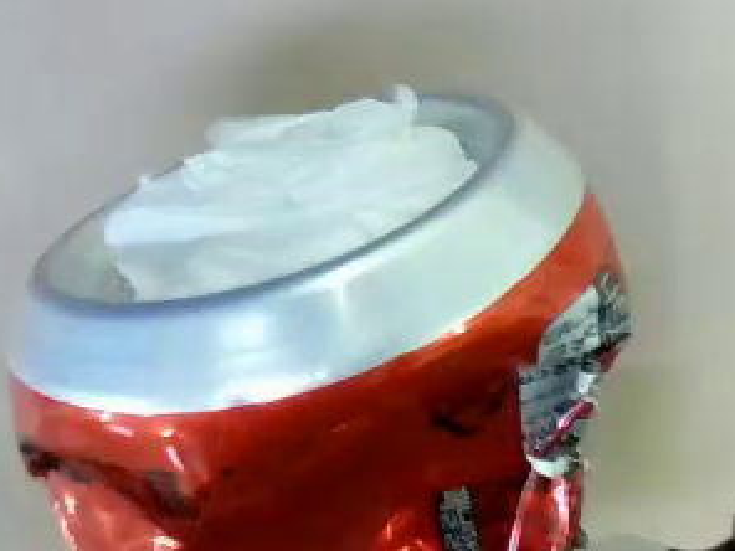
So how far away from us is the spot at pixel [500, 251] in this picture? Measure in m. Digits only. 0.088
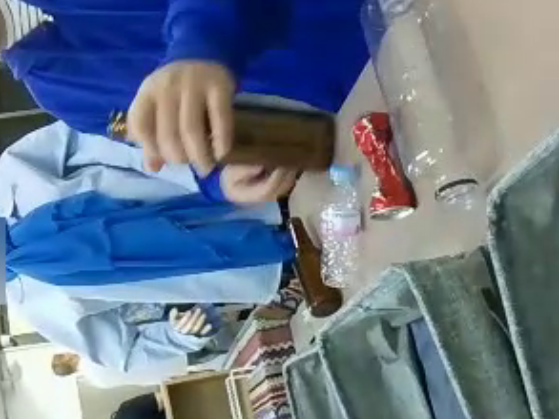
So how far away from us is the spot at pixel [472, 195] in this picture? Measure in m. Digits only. 0.652
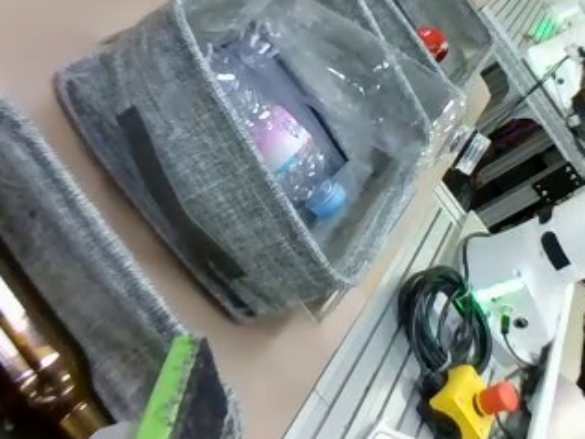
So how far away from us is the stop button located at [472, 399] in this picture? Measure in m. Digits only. 0.769
